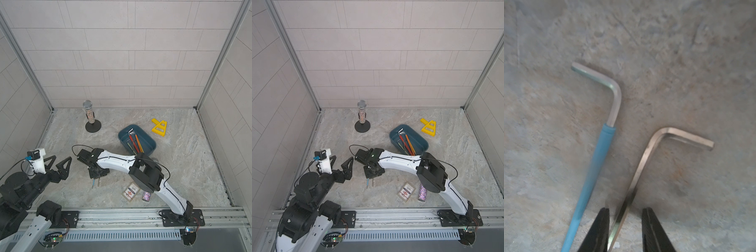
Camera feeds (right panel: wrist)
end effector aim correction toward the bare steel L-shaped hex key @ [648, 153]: right: 1.1cm, up: 4.1cm
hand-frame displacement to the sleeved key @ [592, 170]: left: 2.1cm, up: 3.1cm, forward: 0.2cm
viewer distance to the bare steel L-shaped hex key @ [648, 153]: 8.1cm
